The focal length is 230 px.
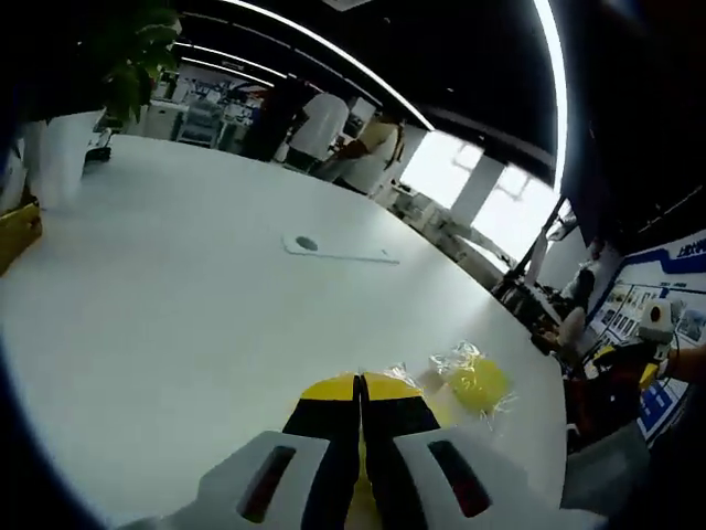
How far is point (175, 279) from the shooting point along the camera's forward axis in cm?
17.8

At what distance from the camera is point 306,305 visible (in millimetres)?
257

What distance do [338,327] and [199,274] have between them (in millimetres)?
163

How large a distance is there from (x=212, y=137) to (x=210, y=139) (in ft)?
0.124

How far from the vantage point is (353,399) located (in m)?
0.078

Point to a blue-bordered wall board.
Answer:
(676, 296)

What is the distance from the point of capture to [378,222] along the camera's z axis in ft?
2.638

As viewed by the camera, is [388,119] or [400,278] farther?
[388,119]

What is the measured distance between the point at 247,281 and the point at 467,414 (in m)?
0.298

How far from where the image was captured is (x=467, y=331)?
15.93 inches

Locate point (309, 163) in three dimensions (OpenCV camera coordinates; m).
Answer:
(-0.491, -1.032, 2.207)

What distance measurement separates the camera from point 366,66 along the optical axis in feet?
10.234

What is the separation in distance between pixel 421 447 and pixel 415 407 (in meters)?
0.022

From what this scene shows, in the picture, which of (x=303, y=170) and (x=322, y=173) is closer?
(x=322, y=173)

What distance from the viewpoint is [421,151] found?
17.055 ft

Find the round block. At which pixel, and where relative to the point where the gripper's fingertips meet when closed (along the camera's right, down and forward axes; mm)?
[477, 383], offset (139, 85, 91)

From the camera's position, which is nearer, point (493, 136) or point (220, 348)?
point (220, 348)

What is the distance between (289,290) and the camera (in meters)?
0.262

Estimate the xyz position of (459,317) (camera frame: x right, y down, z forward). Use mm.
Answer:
(214, 110, 448)
